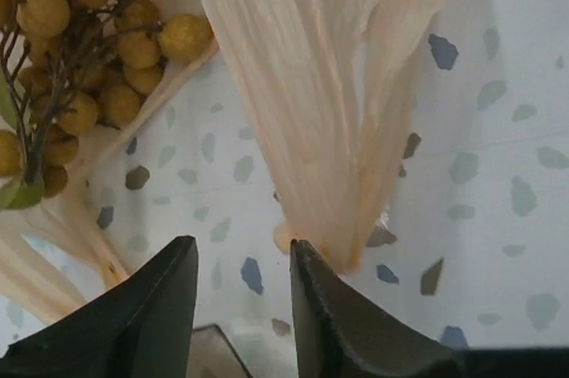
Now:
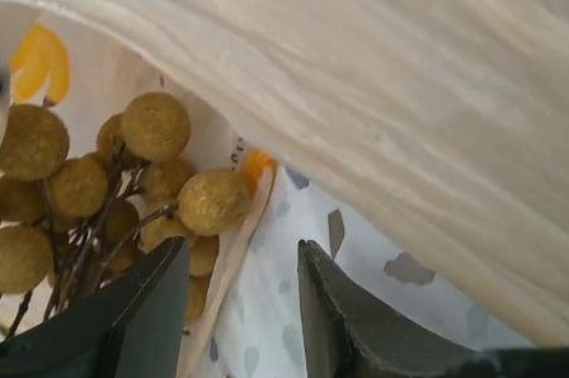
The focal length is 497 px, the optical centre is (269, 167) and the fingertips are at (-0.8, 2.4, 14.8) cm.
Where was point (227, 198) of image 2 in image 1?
[200, 33]
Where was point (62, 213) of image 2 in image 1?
out of view
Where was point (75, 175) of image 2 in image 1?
out of view
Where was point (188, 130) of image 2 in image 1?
out of view
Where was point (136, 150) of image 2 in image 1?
out of view
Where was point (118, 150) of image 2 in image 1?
out of view
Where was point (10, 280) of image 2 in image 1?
[44, 22]
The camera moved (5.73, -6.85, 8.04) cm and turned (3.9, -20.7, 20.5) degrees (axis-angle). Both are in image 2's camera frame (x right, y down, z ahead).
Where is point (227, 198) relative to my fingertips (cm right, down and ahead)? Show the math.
In image 1: (200, 33)
Lens distortion: small
Corrected for the turn = (200, 33) rotated by (-3.9, 20.7, -20.5) degrees = (341, 69)
Disparity in y = 69 - 198 = -129 px
Pixels from centre = 69 - 167 = -98 px
Depth = (focal length * move down - pixels from centre * move ahead) / disparity = (497 * (-6.85) - (-98) * 8.04) / (-129) = (-3404.45 - (-787.92)) / (-129) = -2616.53 / (-129) = 20.3 cm
Right of the camera = (x - centre x) * depth / focal length = (227 - 269) * 20.3 / 497 = -1.7 cm
Down from the camera = (y - centre y) * depth / focal length = (198 - 167) * 20.3 / 497 = 1.3 cm
From the fingertips = (right, down, depth) - fingertips = (-1.7, 1.3, 20.3) - (-0.8, 2.4, 14.8) = (-0.9, -1.1, 5.5) cm
Between the fingers? no
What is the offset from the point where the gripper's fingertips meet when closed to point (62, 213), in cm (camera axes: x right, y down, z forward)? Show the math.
In image 1: out of view, so can't triangulate
Estimated depth ≈ 19.3 cm
Right of the camera = (x - centre x) * depth / focal length = (62 - 269) * 19.3 / 497 = -8.0 cm
Down from the camera = (y - centre y) * depth / focal length = (213 - 167) * 19.3 / 497 = 1.8 cm
From the fingertips = (right, down, depth) - fingertips = (-8.0, 1.8, 19.3) - (-0.8, 2.4, 14.8) = (-7.2, -0.6, 4.5) cm
Between the fingers? no
